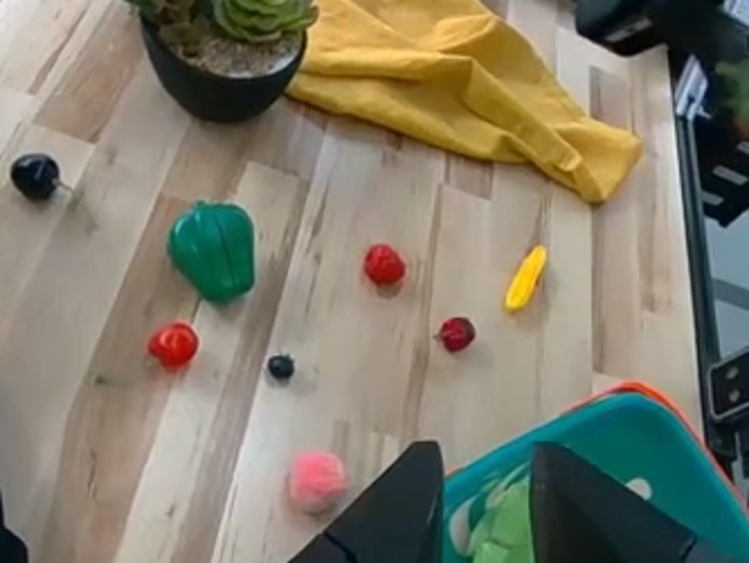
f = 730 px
With sorted(objs, key=lambda o: -o.x), would the green toy pepper at [210, 242] appear after or before a detection at the image's centre column? After.
In pixel coordinates where y counts downward from the top row, which of the green toy pepper at [210, 242] or the pink ball has the smaller y value? The green toy pepper.
If this photo were rotated 180 degrees, which would then sit nearer the top edge, the pink ball or the green toy pepper at [210, 242]? The pink ball.
